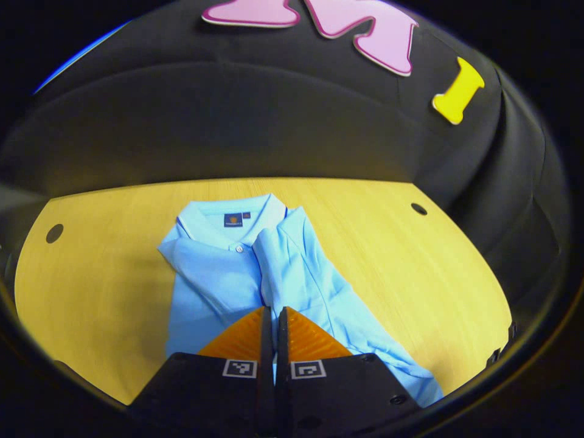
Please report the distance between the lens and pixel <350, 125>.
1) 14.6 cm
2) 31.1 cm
2)

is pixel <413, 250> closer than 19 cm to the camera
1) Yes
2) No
2)

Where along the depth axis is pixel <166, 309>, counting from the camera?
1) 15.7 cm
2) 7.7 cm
1)

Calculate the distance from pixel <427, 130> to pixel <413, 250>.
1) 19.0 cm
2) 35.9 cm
2)

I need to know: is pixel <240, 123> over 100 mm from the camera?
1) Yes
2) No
1)

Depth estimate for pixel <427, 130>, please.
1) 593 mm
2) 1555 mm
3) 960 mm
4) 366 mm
4)

